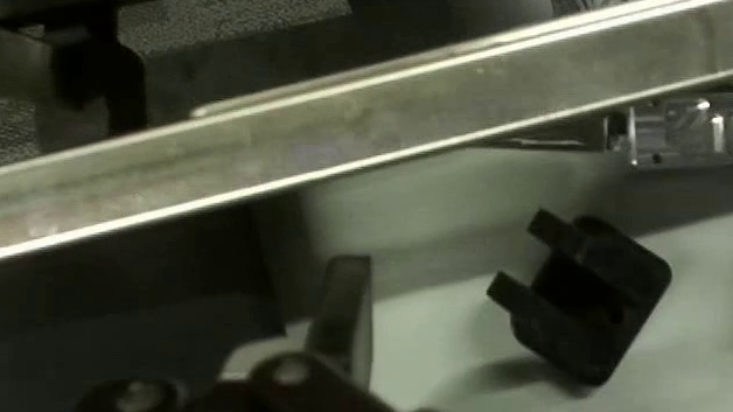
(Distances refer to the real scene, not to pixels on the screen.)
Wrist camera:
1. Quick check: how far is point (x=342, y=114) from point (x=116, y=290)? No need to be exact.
8 centimetres
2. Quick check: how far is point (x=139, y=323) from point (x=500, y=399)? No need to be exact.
10 centimetres
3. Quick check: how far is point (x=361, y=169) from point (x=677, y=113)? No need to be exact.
10 centimetres
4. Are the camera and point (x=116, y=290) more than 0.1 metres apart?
yes
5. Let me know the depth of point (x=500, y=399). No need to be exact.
24 centimetres
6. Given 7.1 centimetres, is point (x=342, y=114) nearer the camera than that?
no
